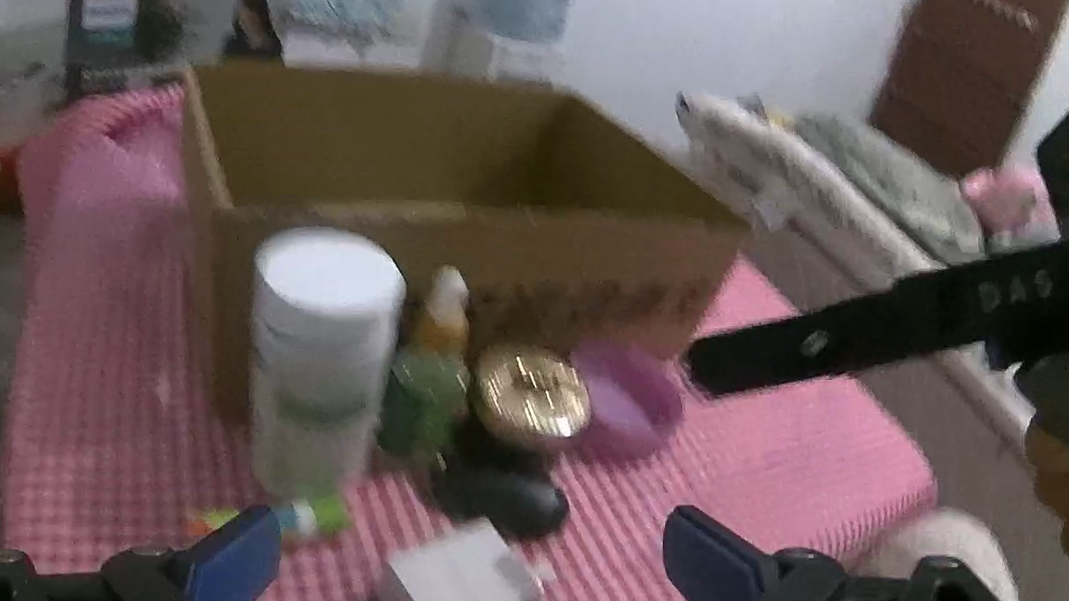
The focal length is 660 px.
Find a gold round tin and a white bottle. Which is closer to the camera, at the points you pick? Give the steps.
Gold round tin: pixel (533, 388), depth ≈ 31.5 cm
White bottle: pixel (324, 348), depth ≈ 22.7 cm
Comparison: 22.7 < 31.5
Closer: white bottle
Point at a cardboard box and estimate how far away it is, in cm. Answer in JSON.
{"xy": [467, 250], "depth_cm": 29.6}
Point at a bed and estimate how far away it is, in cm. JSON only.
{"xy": [859, 205], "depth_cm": 72.6}
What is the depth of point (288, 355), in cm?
22.8
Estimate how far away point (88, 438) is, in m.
0.275
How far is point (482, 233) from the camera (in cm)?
29.1
